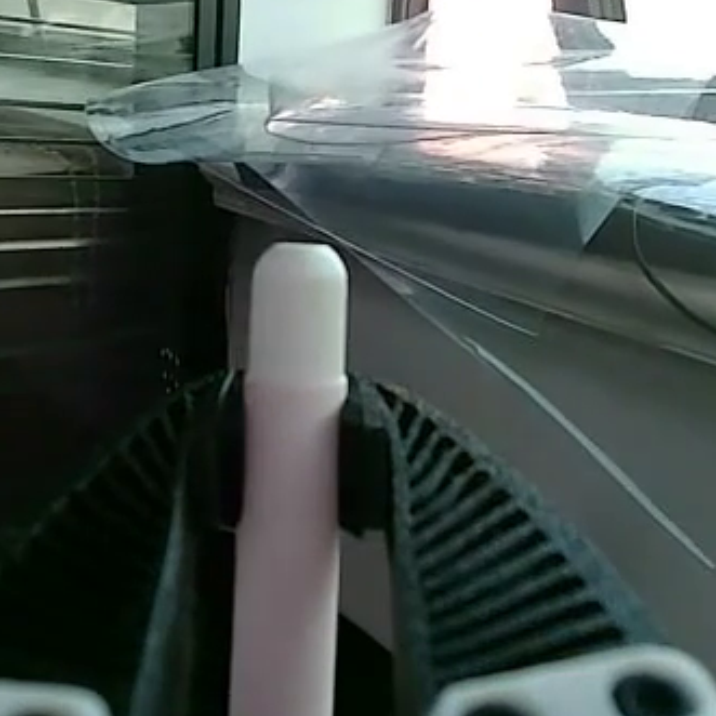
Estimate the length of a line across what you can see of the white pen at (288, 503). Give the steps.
Real span ~ 1.2 cm
Edge pixels: (244, 502), (337, 506)
Span in the image = sqrt((337 - 244)**2 + (506 - 502)**2) = 93 px
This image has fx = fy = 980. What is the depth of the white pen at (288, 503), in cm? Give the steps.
Distance from the camera = focal length * real span / span in the image = 980 * 1.2 / 93 = 12.6 cm
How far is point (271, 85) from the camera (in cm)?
51.1
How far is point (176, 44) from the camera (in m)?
0.572
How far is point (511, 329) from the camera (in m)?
0.425
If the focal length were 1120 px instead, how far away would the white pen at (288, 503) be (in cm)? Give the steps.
Distance from the camera = focal length * real span / span in the image = 1120 * 1.2 / 93 = 14.5 cm
